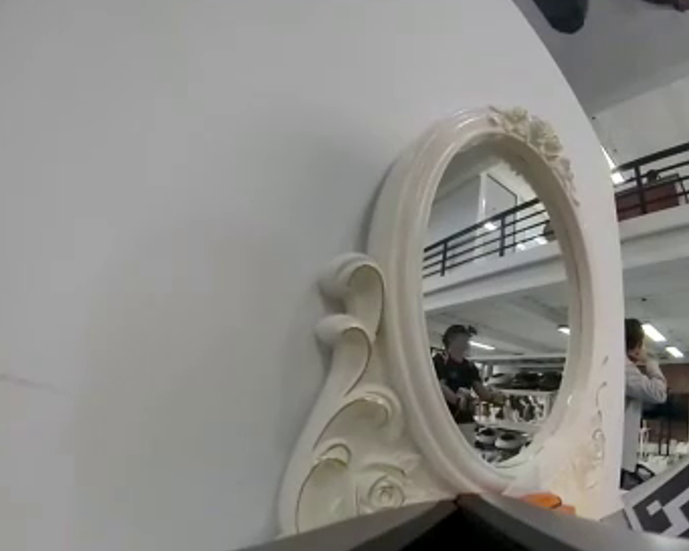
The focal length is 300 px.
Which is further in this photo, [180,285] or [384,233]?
[384,233]

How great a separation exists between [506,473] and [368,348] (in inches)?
10.68

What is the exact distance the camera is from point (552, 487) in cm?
34.0

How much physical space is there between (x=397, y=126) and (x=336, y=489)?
0.45 m

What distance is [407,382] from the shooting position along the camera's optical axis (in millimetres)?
293

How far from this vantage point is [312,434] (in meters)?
0.26

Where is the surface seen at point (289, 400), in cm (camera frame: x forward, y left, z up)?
(28.3, 5.7, -11.7)

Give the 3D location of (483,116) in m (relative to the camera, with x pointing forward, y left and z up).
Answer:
(0.443, -0.200, 0.264)

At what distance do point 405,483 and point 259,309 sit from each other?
23.2 cm

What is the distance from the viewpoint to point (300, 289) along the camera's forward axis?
316 millimetres

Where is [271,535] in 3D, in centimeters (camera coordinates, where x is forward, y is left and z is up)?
(23.4, 8.9, -24.0)

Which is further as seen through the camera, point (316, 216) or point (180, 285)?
point (316, 216)

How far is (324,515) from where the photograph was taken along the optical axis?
0.768 feet

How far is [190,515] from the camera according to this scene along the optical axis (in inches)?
8.73

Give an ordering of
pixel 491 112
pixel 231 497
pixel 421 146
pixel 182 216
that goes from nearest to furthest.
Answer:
pixel 231 497, pixel 182 216, pixel 421 146, pixel 491 112

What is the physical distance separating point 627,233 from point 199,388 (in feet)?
10.67

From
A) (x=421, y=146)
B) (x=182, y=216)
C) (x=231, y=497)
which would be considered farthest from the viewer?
(x=421, y=146)

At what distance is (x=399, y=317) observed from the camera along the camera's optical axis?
0.31 metres

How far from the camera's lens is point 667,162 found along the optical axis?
7.034 feet

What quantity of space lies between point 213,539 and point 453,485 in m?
0.27

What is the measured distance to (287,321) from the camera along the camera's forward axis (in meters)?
0.30

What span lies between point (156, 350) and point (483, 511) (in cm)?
27.8

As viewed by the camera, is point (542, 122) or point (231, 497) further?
point (542, 122)
